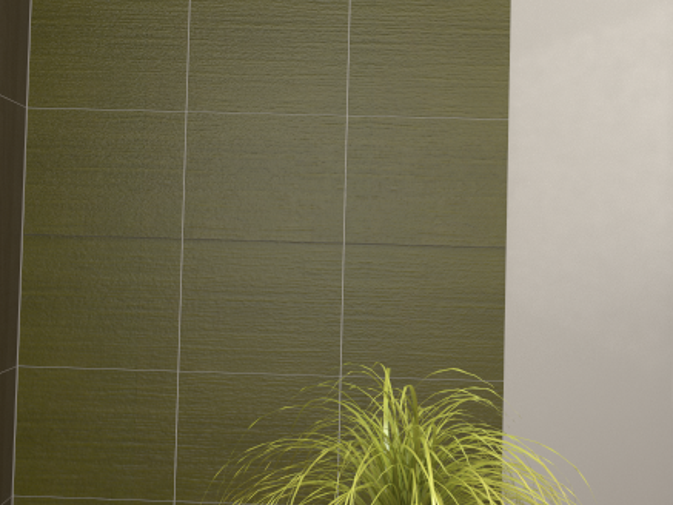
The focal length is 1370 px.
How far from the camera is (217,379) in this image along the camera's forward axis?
4406mm

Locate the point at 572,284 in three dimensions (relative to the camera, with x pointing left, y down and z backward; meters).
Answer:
(-0.75, 0.10, -4.43)

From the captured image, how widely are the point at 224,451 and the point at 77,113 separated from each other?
1191 mm

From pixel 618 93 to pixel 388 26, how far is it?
77 centimetres

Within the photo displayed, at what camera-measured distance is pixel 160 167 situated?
173 inches

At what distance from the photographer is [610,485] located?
14.5 ft

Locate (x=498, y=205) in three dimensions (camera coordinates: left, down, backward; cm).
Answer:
(-52, -15, -442)

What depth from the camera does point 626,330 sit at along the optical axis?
4430mm

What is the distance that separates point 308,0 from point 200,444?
4.83ft

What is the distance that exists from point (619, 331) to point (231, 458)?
1303 millimetres

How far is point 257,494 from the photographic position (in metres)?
4.41

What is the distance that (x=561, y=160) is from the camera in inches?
174

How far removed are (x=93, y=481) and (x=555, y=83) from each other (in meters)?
1.96

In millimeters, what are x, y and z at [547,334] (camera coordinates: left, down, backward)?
(-671, 260, -4426)

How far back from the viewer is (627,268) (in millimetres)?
4427

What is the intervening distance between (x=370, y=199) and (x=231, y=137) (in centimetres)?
49

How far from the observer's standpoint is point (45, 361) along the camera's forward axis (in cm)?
439

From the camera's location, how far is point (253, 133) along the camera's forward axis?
440cm
